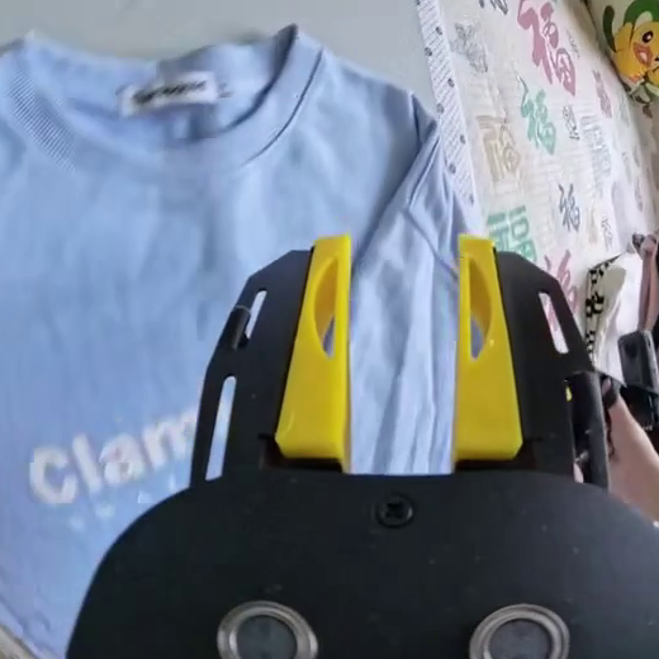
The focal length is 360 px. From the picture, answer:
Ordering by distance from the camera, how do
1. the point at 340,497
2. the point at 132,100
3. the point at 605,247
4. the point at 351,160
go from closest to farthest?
the point at 340,497 → the point at 132,100 → the point at 351,160 → the point at 605,247

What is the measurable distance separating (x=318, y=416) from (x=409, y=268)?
0.254 meters

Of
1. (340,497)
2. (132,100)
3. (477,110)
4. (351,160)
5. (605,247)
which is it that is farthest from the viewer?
(605,247)

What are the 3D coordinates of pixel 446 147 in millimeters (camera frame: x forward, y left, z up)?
(317, -118, 184)

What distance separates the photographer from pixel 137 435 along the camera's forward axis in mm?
217

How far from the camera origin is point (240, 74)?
206 mm

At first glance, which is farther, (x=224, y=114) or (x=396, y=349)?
(x=396, y=349)

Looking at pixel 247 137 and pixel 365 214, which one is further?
pixel 365 214

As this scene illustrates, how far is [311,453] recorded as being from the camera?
0.237ft

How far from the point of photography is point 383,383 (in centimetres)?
30.7

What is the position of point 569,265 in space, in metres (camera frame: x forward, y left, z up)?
(0.482, -0.386, 0.086)

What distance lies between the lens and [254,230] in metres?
0.236

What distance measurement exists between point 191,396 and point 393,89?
30.0 cm

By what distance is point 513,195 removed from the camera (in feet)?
1.277

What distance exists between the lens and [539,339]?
0.077 m

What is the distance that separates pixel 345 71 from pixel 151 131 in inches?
6.60

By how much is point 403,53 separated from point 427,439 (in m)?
0.382

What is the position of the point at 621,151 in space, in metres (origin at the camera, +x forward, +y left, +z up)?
(0.645, -0.777, 0.436)

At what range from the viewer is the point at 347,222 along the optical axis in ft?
0.885

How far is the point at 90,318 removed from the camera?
195 millimetres

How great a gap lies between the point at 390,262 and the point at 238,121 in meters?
0.167

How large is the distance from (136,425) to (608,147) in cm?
96.5

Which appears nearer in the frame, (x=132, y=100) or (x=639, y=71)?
(x=132, y=100)
